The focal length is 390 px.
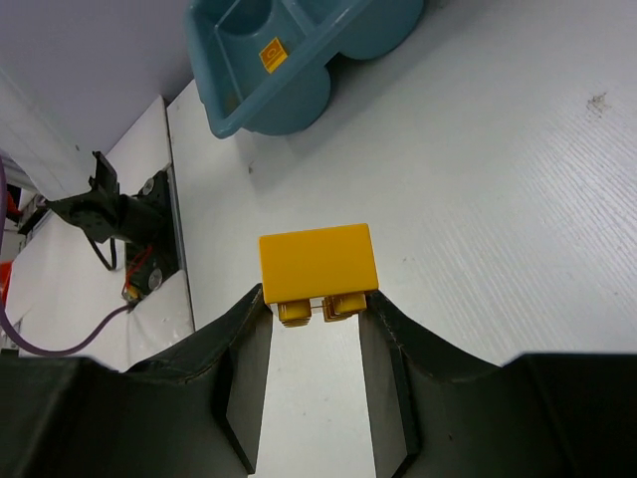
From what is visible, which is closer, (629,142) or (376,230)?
(629,142)

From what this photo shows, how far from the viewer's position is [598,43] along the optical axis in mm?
288

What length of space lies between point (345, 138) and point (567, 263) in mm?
238

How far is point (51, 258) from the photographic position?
0.811 m

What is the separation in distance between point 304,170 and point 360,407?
9.77 inches

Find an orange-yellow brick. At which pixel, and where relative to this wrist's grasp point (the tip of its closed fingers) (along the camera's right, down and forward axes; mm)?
(318, 265), offset (1, -13, -42)

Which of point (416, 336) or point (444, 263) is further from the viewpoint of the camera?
point (444, 263)

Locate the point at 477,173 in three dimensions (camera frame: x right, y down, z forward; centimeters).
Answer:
(13.0, -5.1, 31.3)

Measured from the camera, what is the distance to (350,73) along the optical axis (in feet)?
1.442

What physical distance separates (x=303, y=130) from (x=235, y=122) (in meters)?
0.100

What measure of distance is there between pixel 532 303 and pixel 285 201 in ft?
0.870

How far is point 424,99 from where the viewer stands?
367mm

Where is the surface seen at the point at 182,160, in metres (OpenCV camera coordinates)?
(-0.206, -0.119, 0.608)

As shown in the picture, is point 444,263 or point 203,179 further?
point 203,179

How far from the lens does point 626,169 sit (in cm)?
25.2

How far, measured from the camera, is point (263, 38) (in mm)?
567

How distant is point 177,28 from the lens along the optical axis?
0.641m

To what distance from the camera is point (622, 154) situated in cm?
25.6
